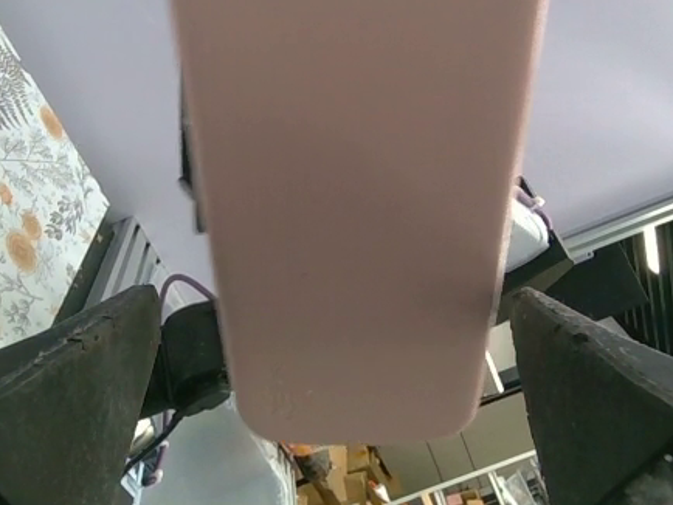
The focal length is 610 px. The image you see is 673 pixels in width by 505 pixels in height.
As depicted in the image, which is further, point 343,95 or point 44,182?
point 44,182

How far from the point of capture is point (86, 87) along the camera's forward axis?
0.722 m

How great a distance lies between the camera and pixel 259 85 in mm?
112

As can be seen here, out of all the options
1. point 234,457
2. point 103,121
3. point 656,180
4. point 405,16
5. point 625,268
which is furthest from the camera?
point 625,268

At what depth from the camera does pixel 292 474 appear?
1114 millimetres

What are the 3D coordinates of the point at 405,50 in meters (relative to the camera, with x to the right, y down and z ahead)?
(0.013, -0.037, 0.110)

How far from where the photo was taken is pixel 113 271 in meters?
0.706

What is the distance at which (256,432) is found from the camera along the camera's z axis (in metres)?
0.170

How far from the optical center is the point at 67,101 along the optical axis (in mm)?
725

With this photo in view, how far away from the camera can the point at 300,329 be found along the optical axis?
14.8cm

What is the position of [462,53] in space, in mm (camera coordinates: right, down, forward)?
(24, -37, 111)

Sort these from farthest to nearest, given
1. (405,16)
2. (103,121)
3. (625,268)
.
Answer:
(625,268) → (103,121) → (405,16)

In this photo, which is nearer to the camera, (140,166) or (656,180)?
(140,166)

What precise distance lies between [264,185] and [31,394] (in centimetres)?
5.8

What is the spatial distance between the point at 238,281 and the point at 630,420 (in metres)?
0.084

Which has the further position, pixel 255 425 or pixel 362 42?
pixel 255 425

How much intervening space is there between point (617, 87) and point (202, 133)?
2.769 ft

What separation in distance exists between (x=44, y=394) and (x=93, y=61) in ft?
2.326

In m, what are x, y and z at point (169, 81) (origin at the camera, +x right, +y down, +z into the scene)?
(-0.207, -0.213, 0.739)

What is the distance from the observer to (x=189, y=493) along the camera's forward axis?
0.685 m

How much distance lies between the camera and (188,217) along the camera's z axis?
0.845 meters

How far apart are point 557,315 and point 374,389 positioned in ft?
0.193

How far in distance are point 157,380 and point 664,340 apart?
422.4 cm
